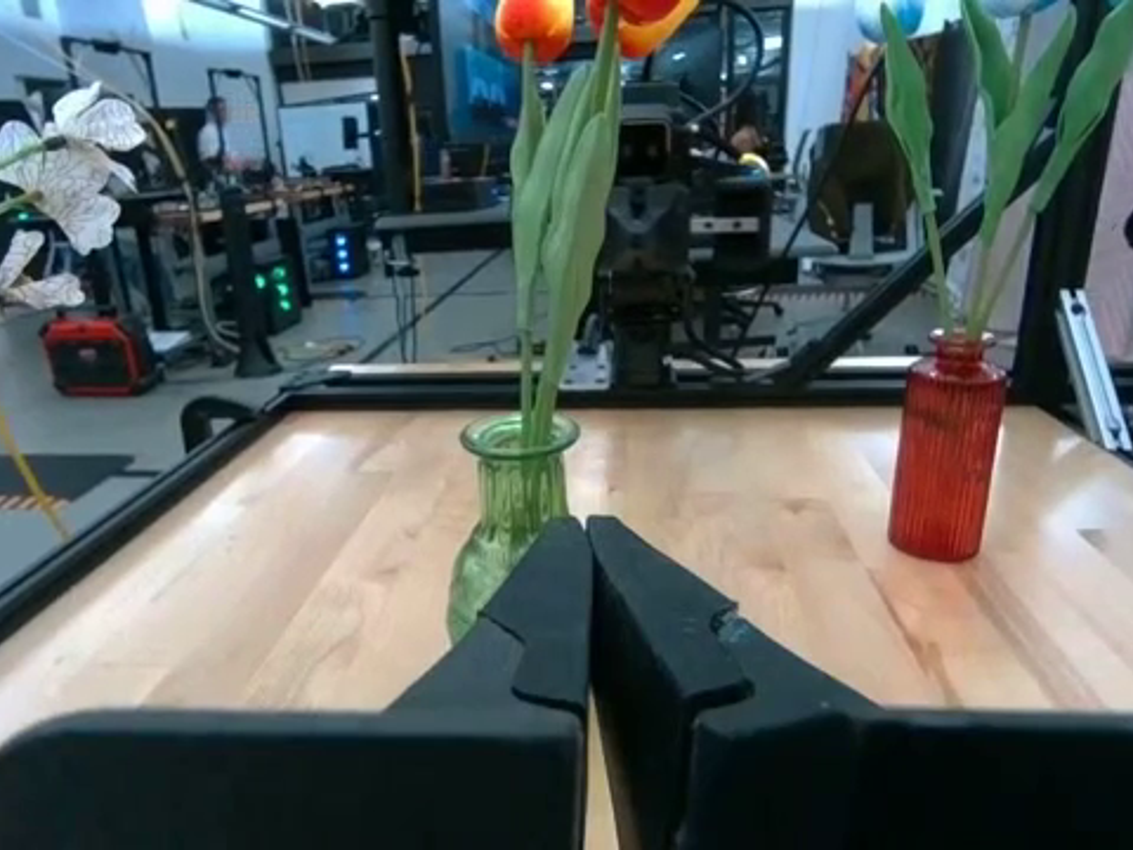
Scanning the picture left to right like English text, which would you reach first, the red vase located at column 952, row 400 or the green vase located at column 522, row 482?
the green vase
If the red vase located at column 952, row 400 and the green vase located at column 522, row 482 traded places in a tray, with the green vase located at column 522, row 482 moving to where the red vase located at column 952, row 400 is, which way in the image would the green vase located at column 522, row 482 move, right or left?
right
